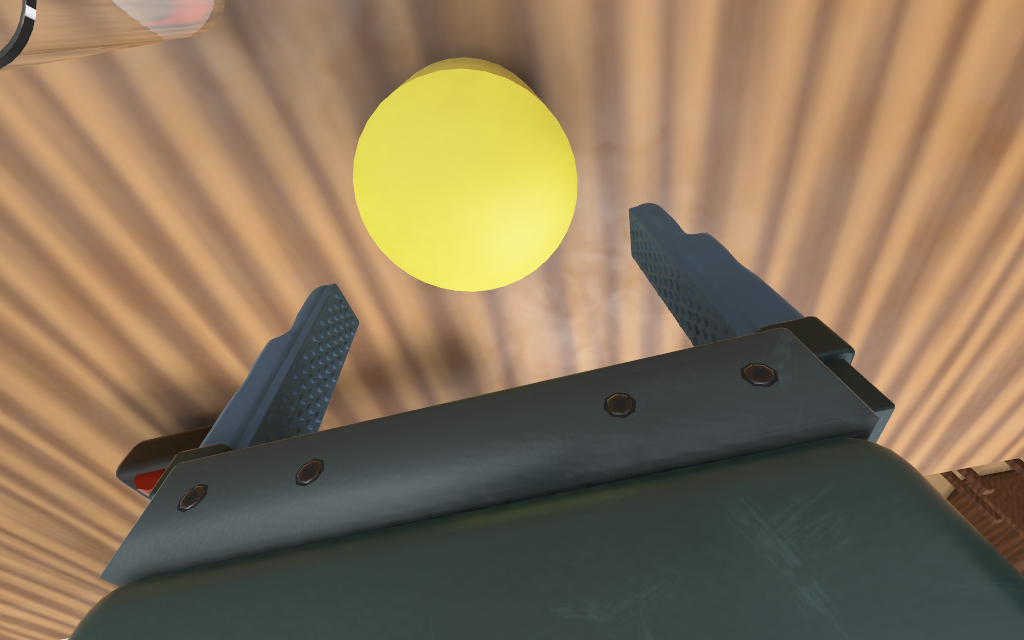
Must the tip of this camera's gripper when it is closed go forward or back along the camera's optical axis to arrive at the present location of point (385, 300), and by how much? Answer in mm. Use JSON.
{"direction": "forward", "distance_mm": 71}

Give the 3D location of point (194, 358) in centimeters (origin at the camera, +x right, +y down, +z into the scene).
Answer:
(-19.0, 2.3, 23.6)

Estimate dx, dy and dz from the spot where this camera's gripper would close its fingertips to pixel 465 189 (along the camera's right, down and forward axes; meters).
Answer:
(-0.005, -0.023, -0.023)

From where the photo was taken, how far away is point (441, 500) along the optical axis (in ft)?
0.18

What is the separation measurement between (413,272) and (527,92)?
0.07m

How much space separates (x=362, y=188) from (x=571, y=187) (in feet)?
0.23

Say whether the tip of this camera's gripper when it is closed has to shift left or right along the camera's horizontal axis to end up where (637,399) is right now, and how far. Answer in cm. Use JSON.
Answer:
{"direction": "right", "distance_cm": 2.9}

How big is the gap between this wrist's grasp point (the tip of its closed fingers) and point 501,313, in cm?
8.4

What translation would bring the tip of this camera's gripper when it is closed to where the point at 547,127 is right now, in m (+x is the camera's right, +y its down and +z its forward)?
(0.021, -0.040, -0.028)

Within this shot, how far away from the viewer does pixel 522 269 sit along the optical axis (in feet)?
0.50

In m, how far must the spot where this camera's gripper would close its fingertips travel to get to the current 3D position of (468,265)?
0.008

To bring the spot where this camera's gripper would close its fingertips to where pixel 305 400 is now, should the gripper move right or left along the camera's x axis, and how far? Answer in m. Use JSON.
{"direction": "left", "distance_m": 0.049}

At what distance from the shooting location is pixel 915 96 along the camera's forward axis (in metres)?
0.18

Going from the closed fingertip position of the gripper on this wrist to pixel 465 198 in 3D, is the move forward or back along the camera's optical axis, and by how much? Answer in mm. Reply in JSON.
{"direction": "back", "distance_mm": 21}

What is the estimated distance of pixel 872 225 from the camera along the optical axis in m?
0.22

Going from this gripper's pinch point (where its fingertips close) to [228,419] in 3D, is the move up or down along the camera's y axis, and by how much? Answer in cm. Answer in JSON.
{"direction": "down", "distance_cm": 4.5}

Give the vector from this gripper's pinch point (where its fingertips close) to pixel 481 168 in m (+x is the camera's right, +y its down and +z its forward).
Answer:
(0.001, -0.028, -0.026)

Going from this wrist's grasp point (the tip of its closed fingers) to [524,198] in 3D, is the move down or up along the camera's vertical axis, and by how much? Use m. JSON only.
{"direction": "up", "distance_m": 0.021}

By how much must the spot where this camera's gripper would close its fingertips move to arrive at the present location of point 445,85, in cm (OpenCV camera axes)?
(-0.9, -4.8, -3.7)

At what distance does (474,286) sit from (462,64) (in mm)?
74
